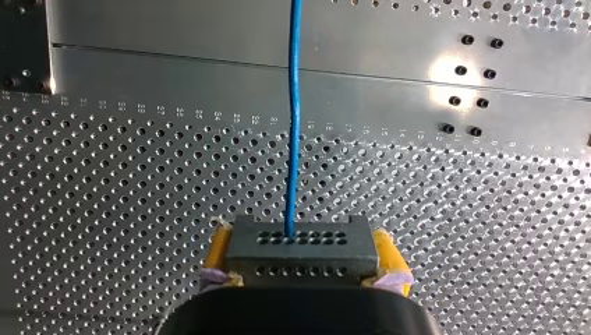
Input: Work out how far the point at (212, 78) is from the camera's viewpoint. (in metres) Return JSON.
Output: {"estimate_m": 0.43}
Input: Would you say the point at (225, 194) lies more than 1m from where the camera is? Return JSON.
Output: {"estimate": false}
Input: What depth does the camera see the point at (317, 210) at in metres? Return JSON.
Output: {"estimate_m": 0.48}
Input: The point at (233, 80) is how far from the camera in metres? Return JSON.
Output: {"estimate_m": 0.43}
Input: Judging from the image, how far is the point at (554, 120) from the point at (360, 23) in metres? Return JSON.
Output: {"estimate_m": 0.23}
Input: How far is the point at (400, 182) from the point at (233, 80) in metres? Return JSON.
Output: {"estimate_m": 0.21}
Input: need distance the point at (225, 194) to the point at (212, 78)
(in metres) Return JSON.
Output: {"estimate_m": 0.13}
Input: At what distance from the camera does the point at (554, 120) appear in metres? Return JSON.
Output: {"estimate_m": 0.45}
